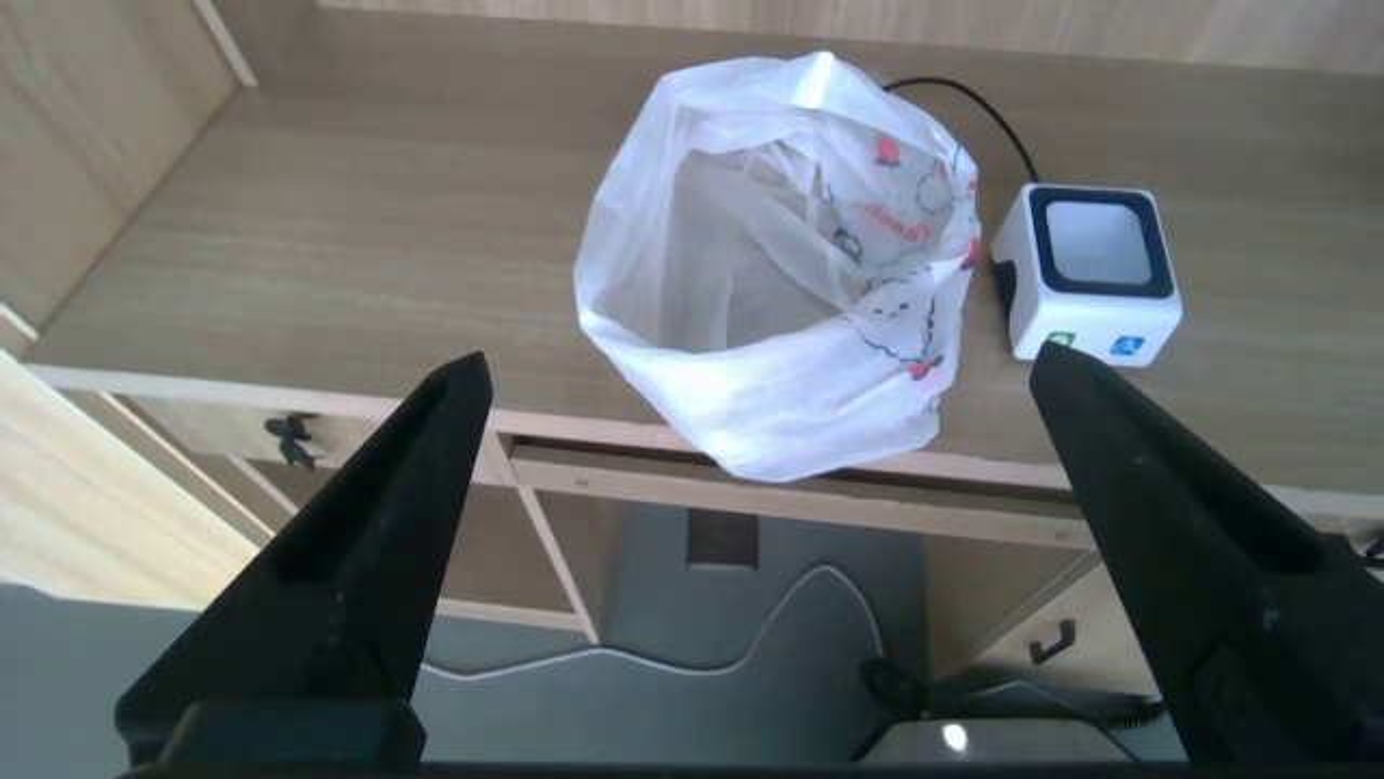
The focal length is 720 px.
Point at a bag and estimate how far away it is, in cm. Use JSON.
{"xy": [781, 245], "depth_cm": 54.2}
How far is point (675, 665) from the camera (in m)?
1.06
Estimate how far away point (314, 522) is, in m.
0.09
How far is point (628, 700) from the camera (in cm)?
103.5
